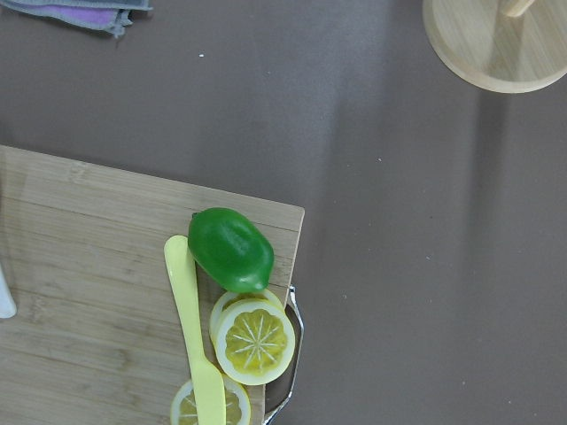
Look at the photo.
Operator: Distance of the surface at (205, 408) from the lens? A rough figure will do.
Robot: Looking through the camera, the surface at (205, 408) is about 12 in away.
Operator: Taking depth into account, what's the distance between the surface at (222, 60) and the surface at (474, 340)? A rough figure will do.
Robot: The real-world distance between the surface at (222, 60) and the surface at (474, 340) is approximately 13 in.
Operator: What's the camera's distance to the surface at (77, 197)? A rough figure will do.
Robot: The camera sees the surface at (77, 197) at a depth of 13 in.
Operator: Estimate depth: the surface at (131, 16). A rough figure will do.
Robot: The surface at (131, 16) is at a depth of 14 in.
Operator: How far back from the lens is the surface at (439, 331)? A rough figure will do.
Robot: The distance from the camera to the surface at (439, 331) is 13 in.
